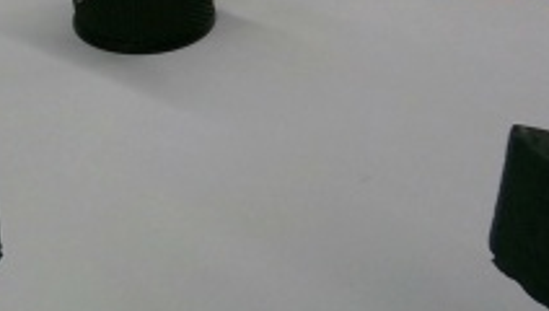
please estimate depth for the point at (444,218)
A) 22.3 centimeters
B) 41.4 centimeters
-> A
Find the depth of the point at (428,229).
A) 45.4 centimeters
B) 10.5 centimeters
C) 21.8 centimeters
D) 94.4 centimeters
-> C
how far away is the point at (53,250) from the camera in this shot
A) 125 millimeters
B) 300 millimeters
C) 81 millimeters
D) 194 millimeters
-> D
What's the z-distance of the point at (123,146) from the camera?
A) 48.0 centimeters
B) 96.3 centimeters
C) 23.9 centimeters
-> C
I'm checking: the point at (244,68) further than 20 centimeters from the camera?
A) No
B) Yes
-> B
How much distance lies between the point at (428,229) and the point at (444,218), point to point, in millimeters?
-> 9 millimeters
